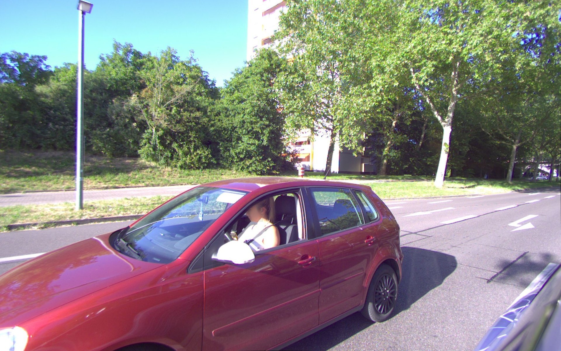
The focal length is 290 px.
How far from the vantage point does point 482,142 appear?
51.7 meters

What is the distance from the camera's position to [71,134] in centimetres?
1842

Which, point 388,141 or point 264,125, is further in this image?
point 388,141

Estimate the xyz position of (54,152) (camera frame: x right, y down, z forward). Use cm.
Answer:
(-1333, -113, 1742)

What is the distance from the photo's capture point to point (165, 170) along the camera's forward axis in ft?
61.1

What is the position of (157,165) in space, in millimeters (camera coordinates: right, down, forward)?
(-7765, -442, 18828)

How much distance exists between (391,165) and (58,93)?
36270 mm

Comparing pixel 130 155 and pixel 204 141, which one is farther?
pixel 204 141

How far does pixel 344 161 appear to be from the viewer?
4602 centimetres

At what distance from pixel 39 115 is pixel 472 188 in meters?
31.1

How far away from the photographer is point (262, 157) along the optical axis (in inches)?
914

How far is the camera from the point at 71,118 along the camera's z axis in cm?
1803

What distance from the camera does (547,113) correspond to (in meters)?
30.8

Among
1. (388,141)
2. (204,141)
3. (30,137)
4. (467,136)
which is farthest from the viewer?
(467,136)

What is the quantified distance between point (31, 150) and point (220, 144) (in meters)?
11.3

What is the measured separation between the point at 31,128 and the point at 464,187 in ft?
99.0

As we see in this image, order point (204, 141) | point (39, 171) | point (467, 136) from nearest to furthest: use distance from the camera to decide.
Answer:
point (39, 171) → point (204, 141) → point (467, 136)

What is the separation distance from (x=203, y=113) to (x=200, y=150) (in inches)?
142

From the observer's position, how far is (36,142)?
17412 mm

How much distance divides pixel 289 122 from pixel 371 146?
25854mm

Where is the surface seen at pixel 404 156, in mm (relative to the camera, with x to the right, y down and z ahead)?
(17215, -1989, 39145)

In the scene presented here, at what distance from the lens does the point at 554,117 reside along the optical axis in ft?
111

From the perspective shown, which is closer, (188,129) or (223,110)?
(188,129)
